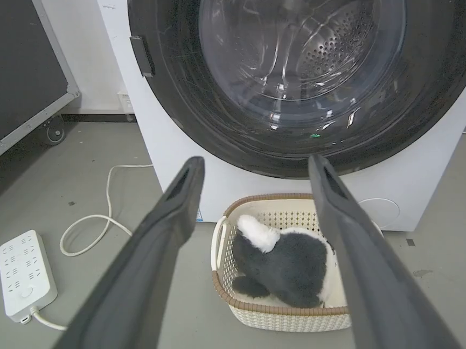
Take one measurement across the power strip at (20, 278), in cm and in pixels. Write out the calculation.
Actual span ≈ 10.9 cm
Opposite edges: (1, 284), (50, 270)
Apparent span = sqrt((50 - 1)^2 + (284 - 270)^2) = 51 px
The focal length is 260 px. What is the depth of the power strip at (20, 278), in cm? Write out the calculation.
Depth = focal length * actual span / apparent span = 260 * 10.9 / 51 = 55.6 cm
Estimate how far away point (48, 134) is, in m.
1.04
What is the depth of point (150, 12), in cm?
36.6
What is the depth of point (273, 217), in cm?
59.1
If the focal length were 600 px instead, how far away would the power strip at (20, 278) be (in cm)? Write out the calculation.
Depth = focal length * actual span / apparent span = 600 * 10.9 / 51 = 128.2 cm
